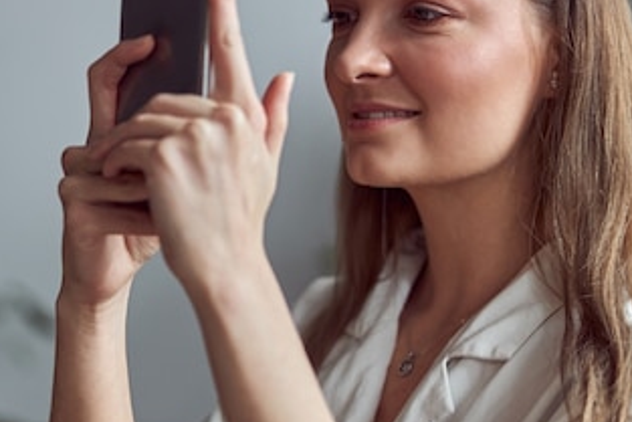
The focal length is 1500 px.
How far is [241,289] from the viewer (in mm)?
978

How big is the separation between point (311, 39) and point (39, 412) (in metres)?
1.39

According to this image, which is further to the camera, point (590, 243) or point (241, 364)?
point (590, 243)

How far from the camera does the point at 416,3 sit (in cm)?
123

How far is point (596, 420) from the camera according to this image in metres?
1.11

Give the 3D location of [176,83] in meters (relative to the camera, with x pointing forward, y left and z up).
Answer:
(1.08, 0.10, 0.09)

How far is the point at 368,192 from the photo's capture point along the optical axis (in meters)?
1.60

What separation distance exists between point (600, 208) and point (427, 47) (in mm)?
209

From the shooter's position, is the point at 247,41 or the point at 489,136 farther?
the point at 247,41

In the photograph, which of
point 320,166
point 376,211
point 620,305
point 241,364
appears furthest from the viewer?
point 320,166

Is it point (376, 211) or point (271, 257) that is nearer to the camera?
point (376, 211)

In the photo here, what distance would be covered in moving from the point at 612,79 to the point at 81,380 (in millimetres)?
526

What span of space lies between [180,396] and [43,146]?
2.78 feet

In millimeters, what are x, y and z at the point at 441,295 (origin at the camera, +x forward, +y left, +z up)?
(1448, -121, -82)

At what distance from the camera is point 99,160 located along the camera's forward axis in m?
1.10

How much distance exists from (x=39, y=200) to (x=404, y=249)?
3000mm

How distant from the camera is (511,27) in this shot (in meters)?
1.26

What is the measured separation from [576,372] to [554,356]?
0.08 meters

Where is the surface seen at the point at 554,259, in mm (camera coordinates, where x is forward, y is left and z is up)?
(1315, -208, -42)

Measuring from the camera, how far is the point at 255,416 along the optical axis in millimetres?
979

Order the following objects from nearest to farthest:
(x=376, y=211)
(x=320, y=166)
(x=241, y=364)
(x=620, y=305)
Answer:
1. (x=241, y=364)
2. (x=620, y=305)
3. (x=376, y=211)
4. (x=320, y=166)

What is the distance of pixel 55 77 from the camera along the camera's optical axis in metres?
4.38

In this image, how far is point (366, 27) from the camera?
4.06 ft
